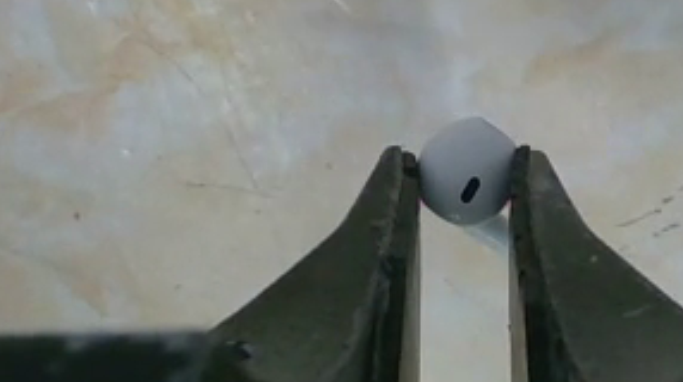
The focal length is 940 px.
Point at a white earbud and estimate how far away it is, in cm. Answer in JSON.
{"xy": [466, 161], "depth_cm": 13.9}
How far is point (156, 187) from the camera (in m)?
0.212
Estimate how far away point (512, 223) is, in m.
0.118
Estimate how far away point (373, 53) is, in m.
0.195
